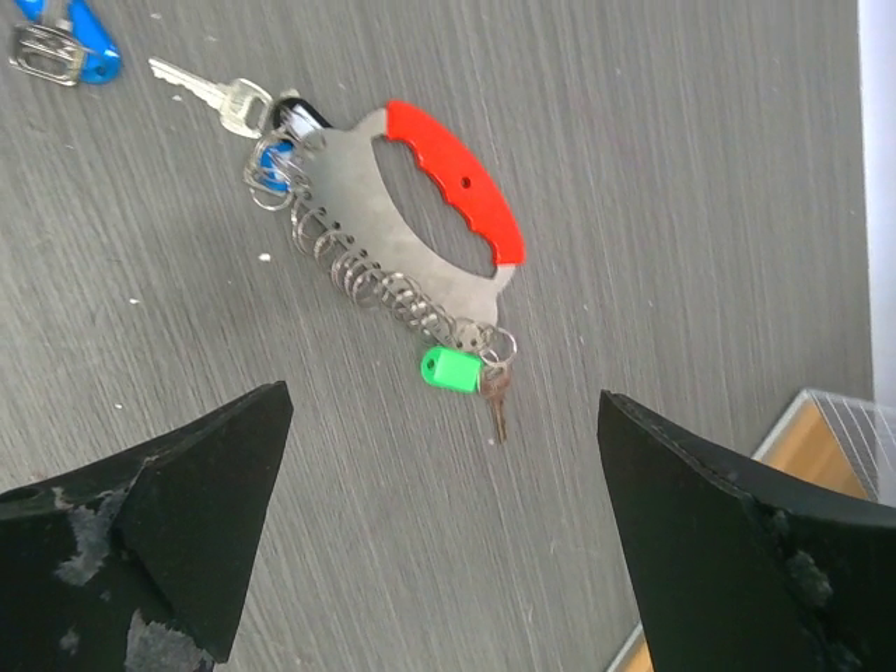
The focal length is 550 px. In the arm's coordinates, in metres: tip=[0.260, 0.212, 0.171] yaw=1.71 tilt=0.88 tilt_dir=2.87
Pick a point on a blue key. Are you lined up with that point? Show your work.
Blue key: at (101, 69)
Going straight down, the gripper lands at: (315, 345)
Gap right in the image ≈ -0.091 m
Gap up in the image ≈ 0.123 m
Image right, in the arm's axes = (cos(yaw), sin(yaw)) = (cos(1.71), sin(1.71)) = (-0.139, 0.990)
Image up, in the arm's axes = (-sin(yaw), cos(yaw)) = (-0.990, -0.139)
Move = gap right × image right + gap up × image up = -0.091 × (-0.139, 0.990) + 0.123 × (-0.990, -0.139) = (-0.109, -0.107) m
New position = tip + move = (0.260, 0.212) + (-0.109, -0.107) = (0.151, 0.105) m
Length of the move = √((-0.109)² + (-0.107)²) = 0.153 m
Lined up (within 0.02 m)? 0.153 ≥ 0.02, so no
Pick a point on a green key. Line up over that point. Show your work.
Green key: at (452, 370)
Going straight down, the gripper lands at: (315, 345)
Gap right in the image ≈ 0.077 m
Gap up in the image ≈ -0.017 m
Image right, in the arm's axes = (cos(yaw), sin(yaw)) = (cos(1.71), sin(1.71)) = (-0.139, 0.990)
Image up, in the arm's axes = (-sin(yaw), cos(yaw)) = (-0.990, -0.139)
Move = gap right × image right + gap up × image up = 0.077 × (-0.139, 0.990) + (-0.017) × (-0.990, -0.139) = (0.006, 0.079) m
New position = tip + move = (0.260, 0.212) + (0.006, 0.079) = (0.266, 0.291) m
Length of the move = √(0.006² + 0.079²) = 0.079 m
Lined up to begin with (within 0.02 m)? 0.079 ≥ 0.02, so no
